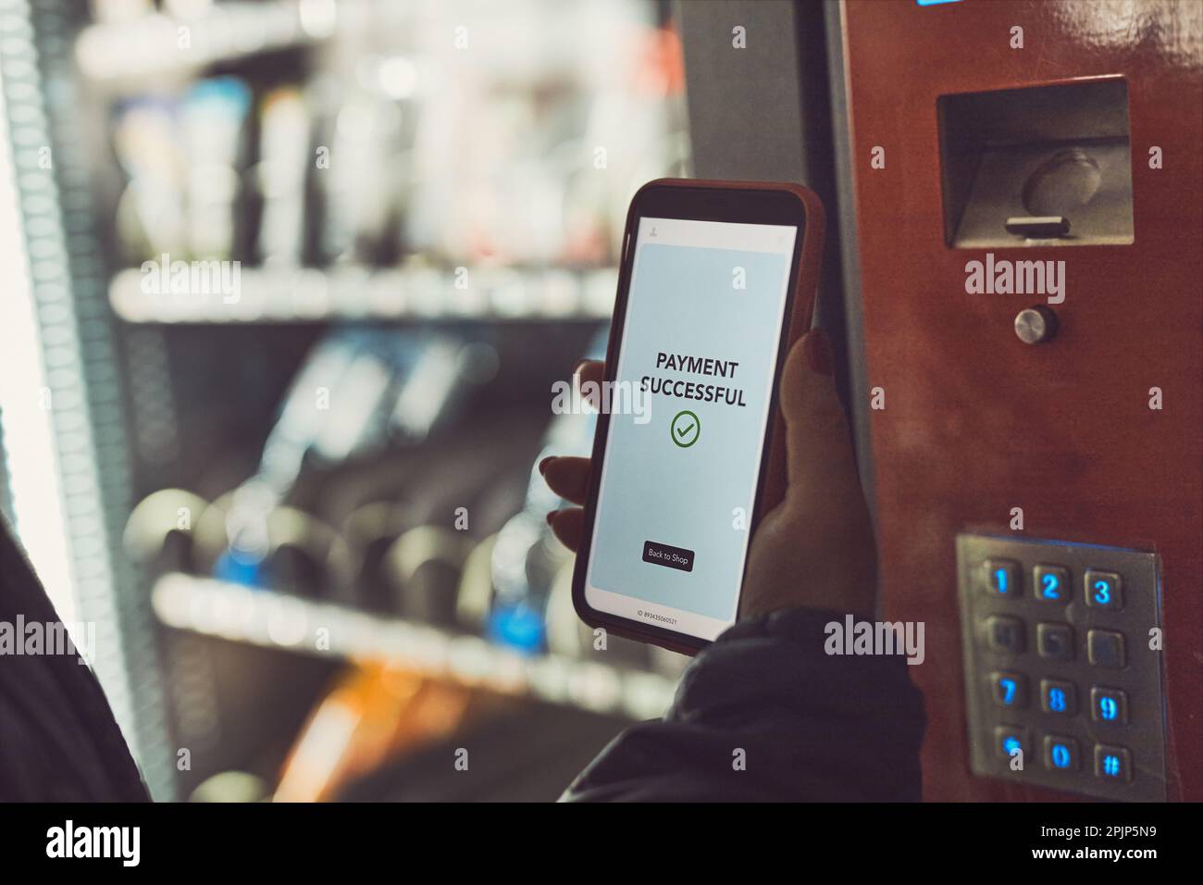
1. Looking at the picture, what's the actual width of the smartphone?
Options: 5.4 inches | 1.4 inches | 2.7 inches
2.7 inches
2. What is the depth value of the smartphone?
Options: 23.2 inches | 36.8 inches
23.2 inches
